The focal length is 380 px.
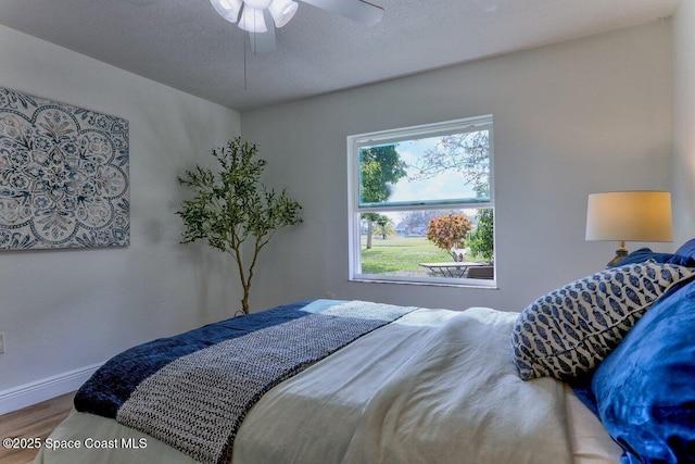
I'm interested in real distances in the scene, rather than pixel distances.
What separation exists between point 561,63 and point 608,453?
8.84ft

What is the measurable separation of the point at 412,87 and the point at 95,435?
3.05m

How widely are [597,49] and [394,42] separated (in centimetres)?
137

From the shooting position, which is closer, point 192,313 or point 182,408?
point 182,408

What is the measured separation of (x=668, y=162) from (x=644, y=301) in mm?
2013

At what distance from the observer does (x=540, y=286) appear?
276cm

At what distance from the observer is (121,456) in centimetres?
111

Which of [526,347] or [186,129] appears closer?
[526,347]

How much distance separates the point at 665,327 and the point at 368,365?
0.78 m

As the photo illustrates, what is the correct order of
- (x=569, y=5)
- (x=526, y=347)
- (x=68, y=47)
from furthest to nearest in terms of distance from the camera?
(x=68, y=47) → (x=569, y=5) → (x=526, y=347)

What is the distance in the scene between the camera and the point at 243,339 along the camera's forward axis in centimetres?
152

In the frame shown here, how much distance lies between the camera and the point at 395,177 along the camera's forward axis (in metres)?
3.45

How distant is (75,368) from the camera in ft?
8.97

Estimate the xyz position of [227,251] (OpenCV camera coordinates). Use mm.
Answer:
(-1137, 185, 3609)

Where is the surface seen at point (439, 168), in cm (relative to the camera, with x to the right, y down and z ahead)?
(78, -54, 325)

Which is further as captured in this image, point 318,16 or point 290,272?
point 290,272

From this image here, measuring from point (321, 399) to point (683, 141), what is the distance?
97.2 inches

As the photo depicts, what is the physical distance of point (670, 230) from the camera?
74.5 inches

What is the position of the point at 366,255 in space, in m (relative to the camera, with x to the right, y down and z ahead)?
(0.18, 0.23, 3.61)

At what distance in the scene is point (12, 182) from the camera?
2389 millimetres

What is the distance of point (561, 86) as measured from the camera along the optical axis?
2678 mm

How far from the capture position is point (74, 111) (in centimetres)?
271

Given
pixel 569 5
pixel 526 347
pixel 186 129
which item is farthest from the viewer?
pixel 186 129
